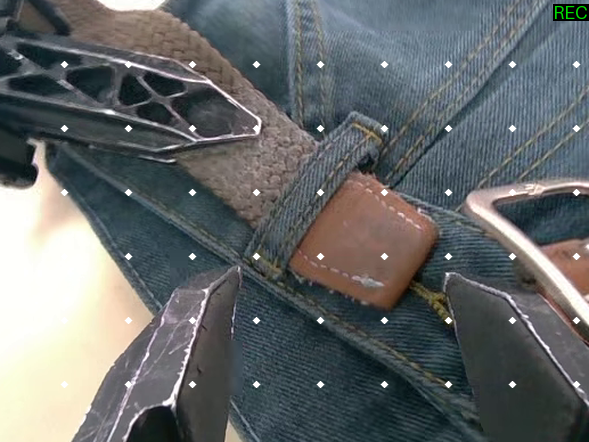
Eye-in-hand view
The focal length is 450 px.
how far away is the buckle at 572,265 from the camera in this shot 8.3 cm
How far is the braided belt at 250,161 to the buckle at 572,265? 8.2 cm
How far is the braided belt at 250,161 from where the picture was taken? 12.5 cm
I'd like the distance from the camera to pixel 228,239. 13.2 cm
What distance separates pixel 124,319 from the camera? 14.4 cm
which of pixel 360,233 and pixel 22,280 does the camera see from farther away pixel 22,280
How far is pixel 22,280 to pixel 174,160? 8.6 cm
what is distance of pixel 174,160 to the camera 12.3 cm
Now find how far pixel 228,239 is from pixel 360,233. 4.1 cm
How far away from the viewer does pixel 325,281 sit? 11.3 cm
